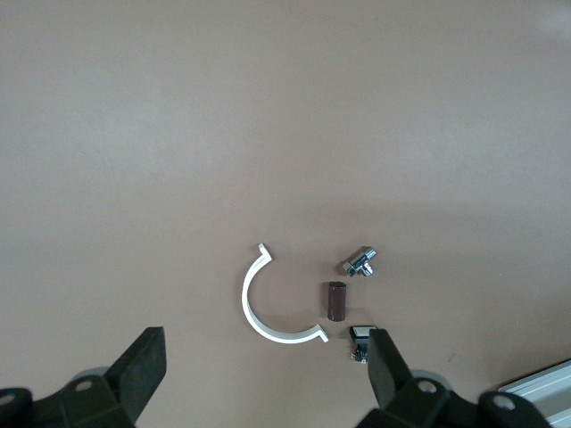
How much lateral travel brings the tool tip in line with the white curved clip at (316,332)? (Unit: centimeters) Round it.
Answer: Right 6 cm.
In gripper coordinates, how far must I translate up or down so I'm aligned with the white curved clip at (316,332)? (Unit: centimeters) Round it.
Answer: Down 17 cm.
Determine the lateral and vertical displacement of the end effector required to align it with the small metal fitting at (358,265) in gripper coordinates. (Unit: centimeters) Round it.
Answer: Right 13 cm / down 5 cm.
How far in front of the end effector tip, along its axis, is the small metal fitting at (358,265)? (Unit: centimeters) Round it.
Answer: 41 cm.
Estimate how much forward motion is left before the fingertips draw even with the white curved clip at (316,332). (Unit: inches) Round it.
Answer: 16 in.
